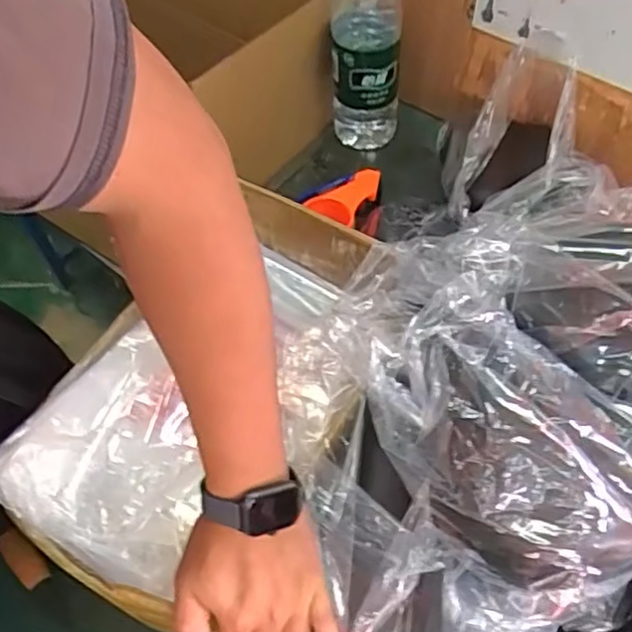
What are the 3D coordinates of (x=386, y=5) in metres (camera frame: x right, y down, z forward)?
(0.094, -0.403, 0.902)

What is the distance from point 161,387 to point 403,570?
0.39 metres

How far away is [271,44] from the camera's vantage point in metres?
1.09

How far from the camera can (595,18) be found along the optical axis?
0.80 m

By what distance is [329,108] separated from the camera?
1043 mm

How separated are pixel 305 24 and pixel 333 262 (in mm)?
429

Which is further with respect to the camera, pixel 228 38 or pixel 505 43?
pixel 228 38

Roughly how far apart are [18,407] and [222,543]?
0.33m

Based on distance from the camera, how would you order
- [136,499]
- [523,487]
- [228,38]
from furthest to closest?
[228,38]
[136,499]
[523,487]

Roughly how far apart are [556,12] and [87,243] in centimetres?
92.3

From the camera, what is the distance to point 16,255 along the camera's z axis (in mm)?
1804

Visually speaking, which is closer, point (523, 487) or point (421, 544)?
point (523, 487)

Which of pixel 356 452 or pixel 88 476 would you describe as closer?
pixel 356 452

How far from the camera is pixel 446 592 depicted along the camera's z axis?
446 mm

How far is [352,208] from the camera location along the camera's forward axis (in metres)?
0.96

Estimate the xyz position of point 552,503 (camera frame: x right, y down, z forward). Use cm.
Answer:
(14.7, 11.6, 39.1)

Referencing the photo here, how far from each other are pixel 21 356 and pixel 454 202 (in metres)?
0.52

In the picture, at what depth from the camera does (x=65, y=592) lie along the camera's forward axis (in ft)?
2.26

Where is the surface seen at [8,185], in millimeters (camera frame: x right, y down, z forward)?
(-131, -54, 295)

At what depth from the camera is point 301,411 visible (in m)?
0.71

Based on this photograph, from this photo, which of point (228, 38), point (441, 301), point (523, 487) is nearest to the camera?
point (523, 487)

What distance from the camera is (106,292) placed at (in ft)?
5.86

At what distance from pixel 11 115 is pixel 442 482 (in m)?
0.31
